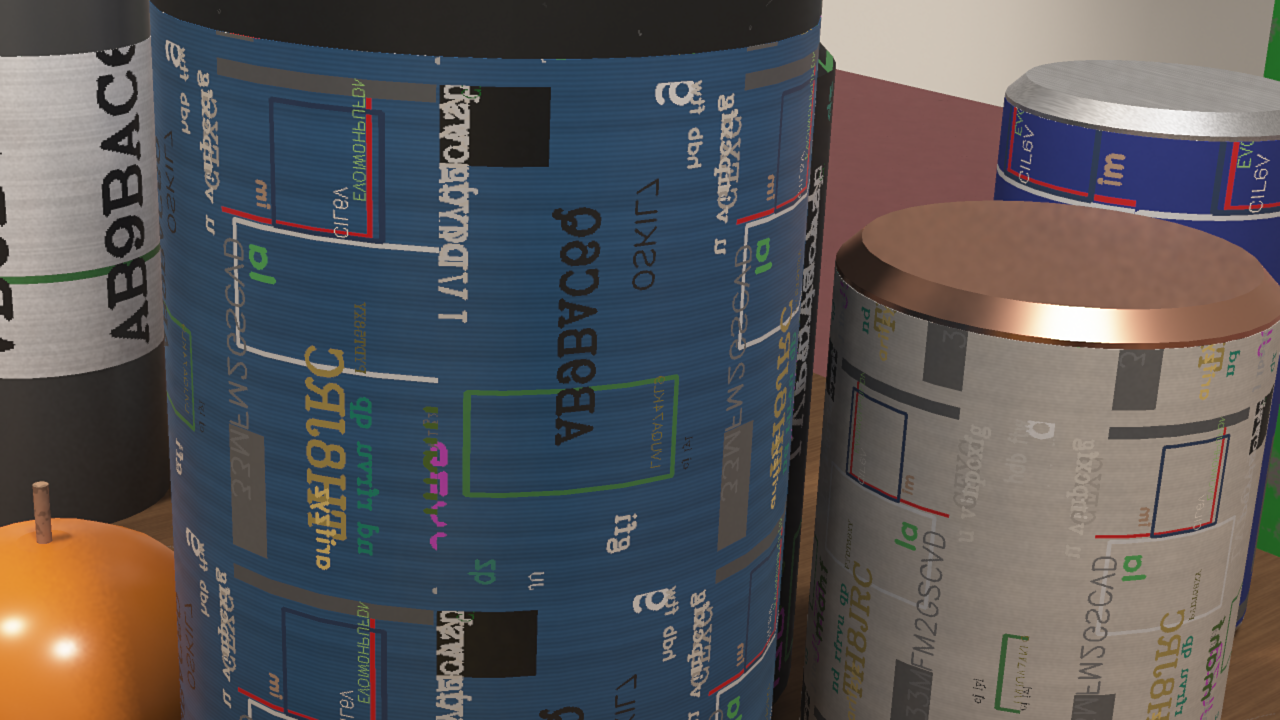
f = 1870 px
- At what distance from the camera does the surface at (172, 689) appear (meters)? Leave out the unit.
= 0.300
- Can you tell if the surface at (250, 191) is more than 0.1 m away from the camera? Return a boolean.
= True
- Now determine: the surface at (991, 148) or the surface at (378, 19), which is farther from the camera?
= surface at (991, 148)
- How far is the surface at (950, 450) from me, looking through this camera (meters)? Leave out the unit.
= 0.292
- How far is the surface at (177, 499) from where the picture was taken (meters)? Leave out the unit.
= 0.253
